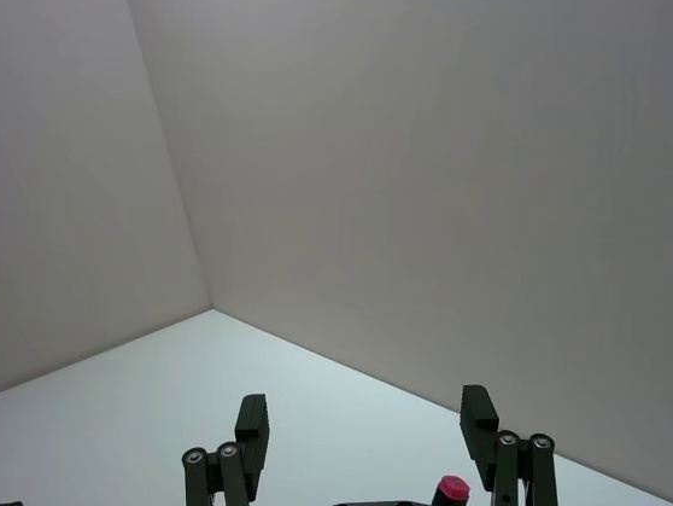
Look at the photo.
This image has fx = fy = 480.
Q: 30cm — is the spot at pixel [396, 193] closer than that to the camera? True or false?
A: false
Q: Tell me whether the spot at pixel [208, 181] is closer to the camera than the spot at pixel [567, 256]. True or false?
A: false
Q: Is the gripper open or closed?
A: It's open.
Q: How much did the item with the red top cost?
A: Can't tell from the photo.
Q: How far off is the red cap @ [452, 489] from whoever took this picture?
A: 22cm
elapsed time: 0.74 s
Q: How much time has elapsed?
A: The elapsed time is 0.74 s.
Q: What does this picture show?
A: Two black gripper fingers reach over a plain white surface with pale grey walls meeting in a corner, and a dark object with a red top is partly visible at the bottom edge.
